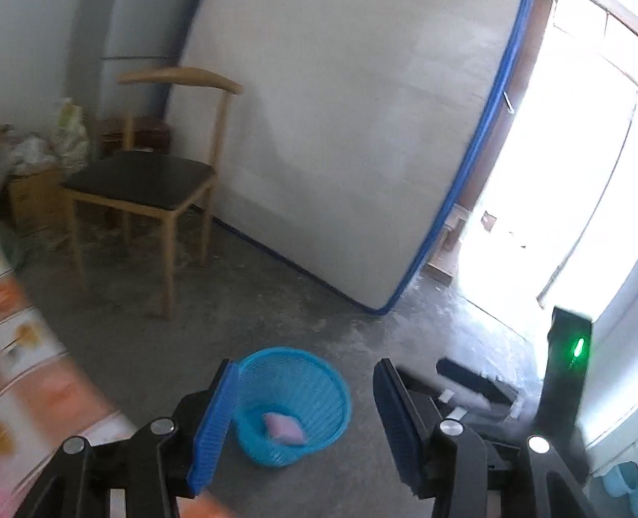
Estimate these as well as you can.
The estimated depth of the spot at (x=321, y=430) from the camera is 61.8 centimetres.
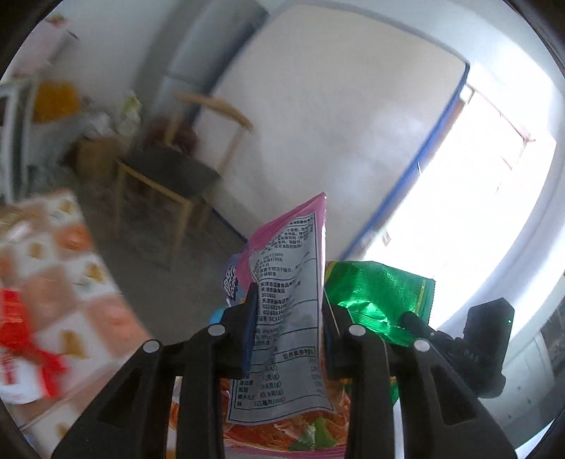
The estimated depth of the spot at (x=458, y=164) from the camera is 151.8 centimetres.
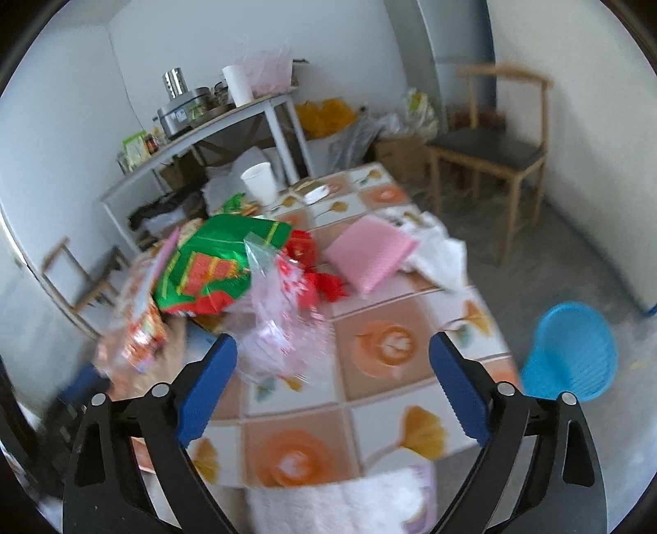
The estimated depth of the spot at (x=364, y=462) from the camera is 16.6 centimetres.
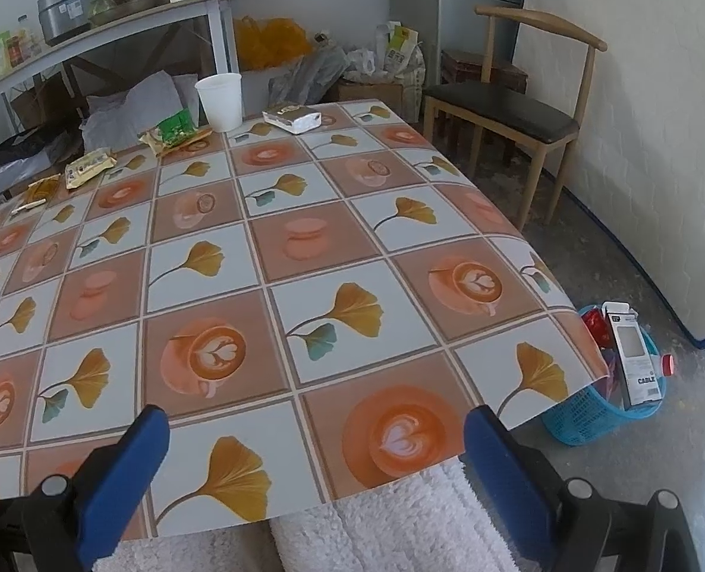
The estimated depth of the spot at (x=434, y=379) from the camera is 21.3 centimetres.
